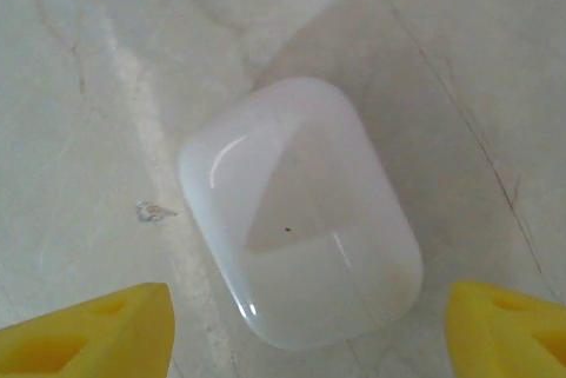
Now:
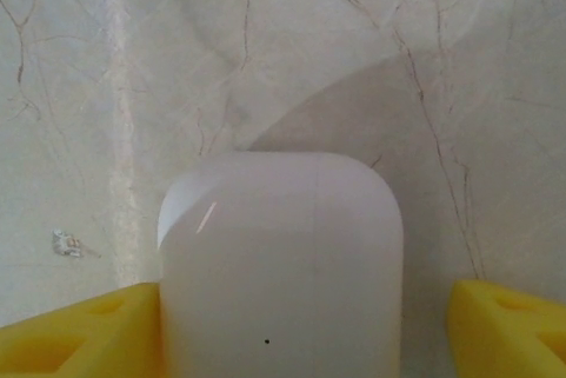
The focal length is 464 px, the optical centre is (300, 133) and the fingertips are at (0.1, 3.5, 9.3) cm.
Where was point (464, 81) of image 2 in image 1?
out of view
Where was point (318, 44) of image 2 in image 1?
out of view
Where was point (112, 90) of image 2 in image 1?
[155, 78]
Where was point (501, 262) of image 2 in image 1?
[499, 129]
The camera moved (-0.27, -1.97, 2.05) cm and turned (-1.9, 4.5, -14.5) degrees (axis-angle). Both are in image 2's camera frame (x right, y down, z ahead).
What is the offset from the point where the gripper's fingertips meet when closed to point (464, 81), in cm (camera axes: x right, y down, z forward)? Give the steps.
Same point in image 1: out of view, so can't triangulate
Depth: about 8.9 cm
Right of the camera = (x - centre x) * depth / focal length = (464 - 300) * 8.9 / 464 = 3.1 cm
Down from the camera = (y - centre y) * depth / focal length = (81 - 133) * 8.9 / 464 = -1.0 cm
Offset = (right, down, depth) - fingertips = (3.1, -1.0, 8.9) - (0.1, 3.5, 9.3) = (3.0, -4.5, -0.4) cm
Between the fingers? no
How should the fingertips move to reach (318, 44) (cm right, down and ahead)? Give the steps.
Same point in image 1: out of view, so can't triangulate
Depth: about 9.2 cm
Right of the camera = (x - centre x) * depth / focal length = (318 - 300) * 9.2 / 464 = 0.4 cm
Down from the camera = (y - centre y) * depth / focal length = (44 - 133) * 9.2 / 464 = -1.8 cm
Offset = (right, down, depth) - fingertips = (0.4, -1.8, 9.2) - (0.1, 3.5, 9.3) = (0.3, -5.3, -0.1) cm
Between the fingers? no
